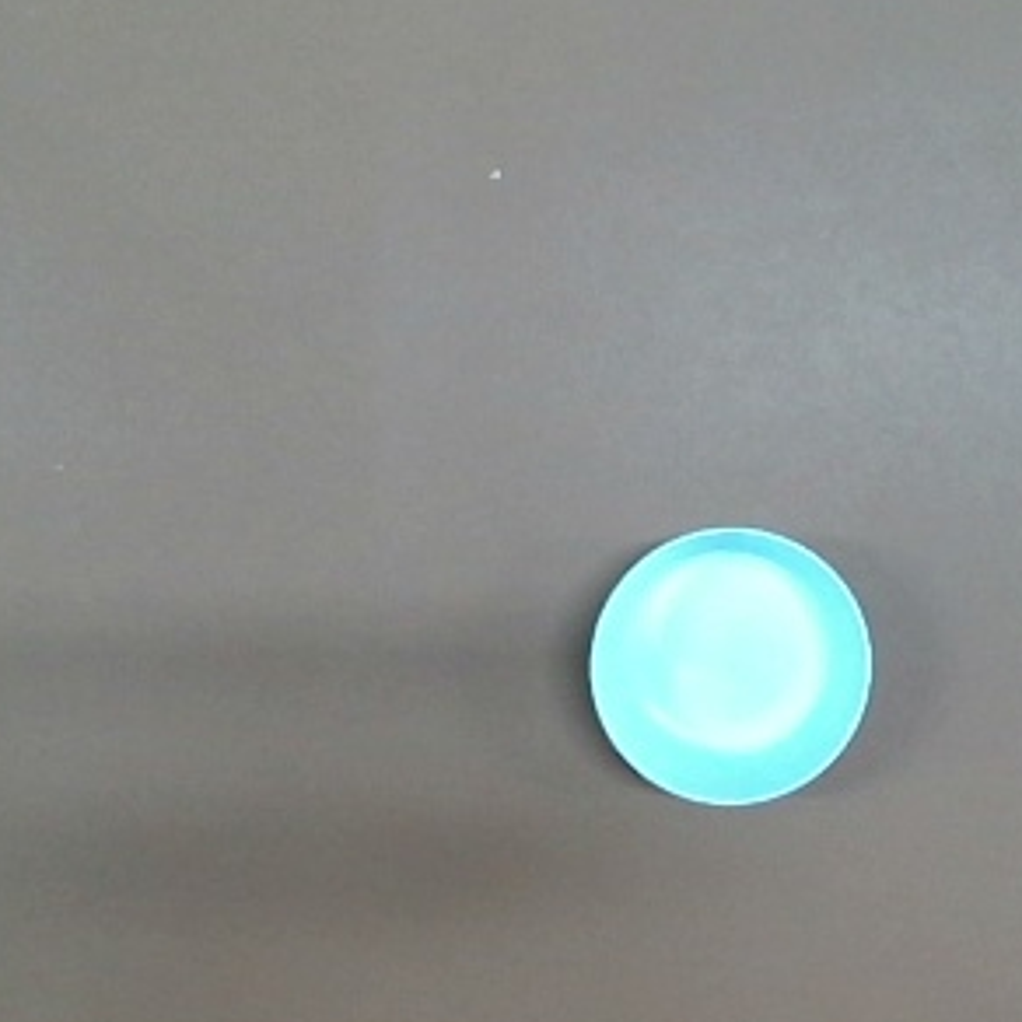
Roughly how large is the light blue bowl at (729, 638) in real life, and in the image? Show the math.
Real size ~ 12.5 cm
Edge pixels: (589, 666), (869, 666)
Size in the image = 869 - 589 = 280 px
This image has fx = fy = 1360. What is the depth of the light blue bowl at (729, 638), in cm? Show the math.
Depth = focal length * real size / size in the image = 1360 * 12.5 / 280 = 60.7 cm
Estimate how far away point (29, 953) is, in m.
0.662
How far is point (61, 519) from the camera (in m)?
0.626
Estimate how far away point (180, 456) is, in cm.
61.9
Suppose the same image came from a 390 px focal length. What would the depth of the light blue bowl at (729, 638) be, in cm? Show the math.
Depth = focal length * real size / size in the image = 390 * 12.5 / 280 = 17.4 cm
